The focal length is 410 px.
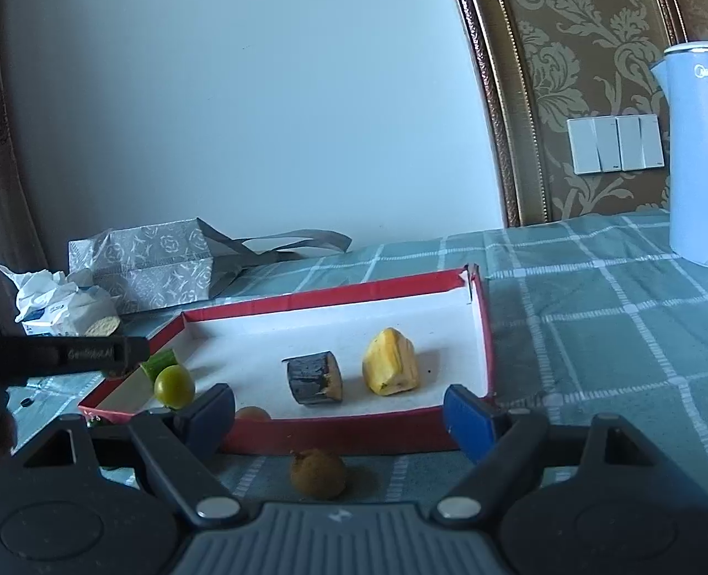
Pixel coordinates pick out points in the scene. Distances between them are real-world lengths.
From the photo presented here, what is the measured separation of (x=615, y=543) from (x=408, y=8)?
778mm

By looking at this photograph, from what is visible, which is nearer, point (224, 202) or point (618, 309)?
point (618, 309)

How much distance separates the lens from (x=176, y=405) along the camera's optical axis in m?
0.297

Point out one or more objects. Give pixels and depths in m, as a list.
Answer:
- green fruit (175,387): 0.297 m
- small brown fruit (317,473): 0.194 m
- tray (485,336): 0.260 m

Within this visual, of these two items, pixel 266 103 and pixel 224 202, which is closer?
pixel 266 103

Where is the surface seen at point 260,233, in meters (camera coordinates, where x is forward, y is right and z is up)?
(0.842, -0.194, 0.113)

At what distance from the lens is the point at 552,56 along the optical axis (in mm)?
520

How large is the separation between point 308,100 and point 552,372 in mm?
656

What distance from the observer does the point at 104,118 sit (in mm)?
822

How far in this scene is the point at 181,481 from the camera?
0.062 meters

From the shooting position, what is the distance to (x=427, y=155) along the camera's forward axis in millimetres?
706

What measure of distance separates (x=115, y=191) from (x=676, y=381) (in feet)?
3.616

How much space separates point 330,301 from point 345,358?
0.088 meters

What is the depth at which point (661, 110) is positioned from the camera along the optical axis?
1.634ft

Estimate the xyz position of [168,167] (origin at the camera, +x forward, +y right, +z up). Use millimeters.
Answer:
(835, -416, 272)

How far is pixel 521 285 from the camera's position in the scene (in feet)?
1.268

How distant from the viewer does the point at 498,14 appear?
0.507 metres

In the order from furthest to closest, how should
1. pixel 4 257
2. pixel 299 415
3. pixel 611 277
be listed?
pixel 4 257 → pixel 611 277 → pixel 299 415
